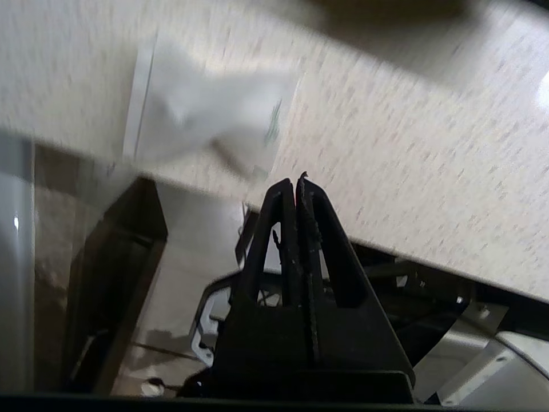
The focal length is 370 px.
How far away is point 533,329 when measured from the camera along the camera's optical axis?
41.4 centimetres

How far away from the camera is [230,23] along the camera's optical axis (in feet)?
0.642

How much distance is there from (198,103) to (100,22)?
6.5 cm

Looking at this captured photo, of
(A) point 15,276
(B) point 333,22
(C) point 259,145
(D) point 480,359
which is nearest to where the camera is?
(B) point 333,22

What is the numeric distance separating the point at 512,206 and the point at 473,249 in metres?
0.042

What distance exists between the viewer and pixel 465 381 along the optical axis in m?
0.411

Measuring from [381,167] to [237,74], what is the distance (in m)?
0.110

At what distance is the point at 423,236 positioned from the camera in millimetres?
279

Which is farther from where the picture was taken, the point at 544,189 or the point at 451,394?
the point at 451,394

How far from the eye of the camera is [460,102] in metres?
0.223

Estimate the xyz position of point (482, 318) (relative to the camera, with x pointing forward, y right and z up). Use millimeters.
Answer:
(406, 225, -122)

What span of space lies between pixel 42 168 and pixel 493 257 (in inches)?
22.12

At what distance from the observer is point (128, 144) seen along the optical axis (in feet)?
0.768

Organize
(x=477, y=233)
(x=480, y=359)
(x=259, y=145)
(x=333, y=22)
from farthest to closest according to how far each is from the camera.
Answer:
(x=480, y=359) → (x=477, y=233) → (x=259, y=145) → (x=333, y=22)

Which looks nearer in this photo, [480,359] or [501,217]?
[501,217]

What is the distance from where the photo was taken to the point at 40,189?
542 mm

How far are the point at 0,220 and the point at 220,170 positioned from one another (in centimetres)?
49.4

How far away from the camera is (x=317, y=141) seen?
0.235 m

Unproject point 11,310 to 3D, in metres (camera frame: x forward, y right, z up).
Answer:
(0.676, -0.497, -0.197)

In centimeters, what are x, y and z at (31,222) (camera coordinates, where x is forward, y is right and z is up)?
(57.9, -39.0, -2.7)

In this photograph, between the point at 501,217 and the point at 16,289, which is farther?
the point at 16,289

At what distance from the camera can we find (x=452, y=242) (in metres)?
0.283

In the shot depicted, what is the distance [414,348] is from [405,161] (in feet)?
0.802
